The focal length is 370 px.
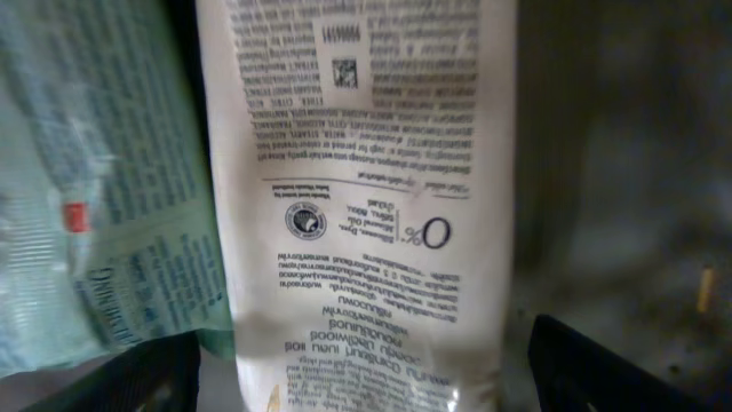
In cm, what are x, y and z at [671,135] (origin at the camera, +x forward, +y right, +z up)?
(10.0, 8.3, 1.9)

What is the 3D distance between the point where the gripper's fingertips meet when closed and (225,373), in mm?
47

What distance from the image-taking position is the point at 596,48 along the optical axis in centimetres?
9.3

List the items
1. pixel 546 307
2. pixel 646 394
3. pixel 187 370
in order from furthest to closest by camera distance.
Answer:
pixel 546 307 → pixel 187 370 → pixel 646 394

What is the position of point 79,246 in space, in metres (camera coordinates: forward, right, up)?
(0.071, -0.056, -0.008)

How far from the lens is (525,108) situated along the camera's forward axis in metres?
0.096

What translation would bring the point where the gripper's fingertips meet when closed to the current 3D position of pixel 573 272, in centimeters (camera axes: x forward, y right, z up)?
(1.3, 6.1, 1.4)

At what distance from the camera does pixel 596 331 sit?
0.370ft

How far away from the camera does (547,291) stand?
4.28 inches

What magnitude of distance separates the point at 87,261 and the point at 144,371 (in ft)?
0.080

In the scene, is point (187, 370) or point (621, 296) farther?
point (621, 296)

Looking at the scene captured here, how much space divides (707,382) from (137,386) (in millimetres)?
163

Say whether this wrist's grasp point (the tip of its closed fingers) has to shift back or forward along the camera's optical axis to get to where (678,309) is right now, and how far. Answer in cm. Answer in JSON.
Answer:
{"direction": "forward", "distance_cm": 1.8}

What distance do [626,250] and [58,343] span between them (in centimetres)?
14.3

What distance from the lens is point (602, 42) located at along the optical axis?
0.306 feet

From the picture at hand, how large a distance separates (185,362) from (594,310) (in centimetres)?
11.4

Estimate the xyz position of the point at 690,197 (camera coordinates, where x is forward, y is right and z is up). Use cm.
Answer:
(10.4, 9.2, 0.3)

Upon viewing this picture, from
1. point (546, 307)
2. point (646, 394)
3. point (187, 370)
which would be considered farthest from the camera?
point (546, 307)

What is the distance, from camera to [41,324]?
73mm

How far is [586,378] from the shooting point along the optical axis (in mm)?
72

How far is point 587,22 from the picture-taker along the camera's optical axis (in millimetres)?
92

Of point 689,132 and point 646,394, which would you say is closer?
point 646,394

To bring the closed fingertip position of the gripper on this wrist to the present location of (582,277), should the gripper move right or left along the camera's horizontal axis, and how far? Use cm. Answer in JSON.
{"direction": "right", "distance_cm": 6.4}

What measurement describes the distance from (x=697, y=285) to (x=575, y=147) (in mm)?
60

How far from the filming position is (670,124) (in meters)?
0.099

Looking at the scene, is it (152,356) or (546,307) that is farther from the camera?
(546,307)

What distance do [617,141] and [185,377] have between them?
0.126 metres
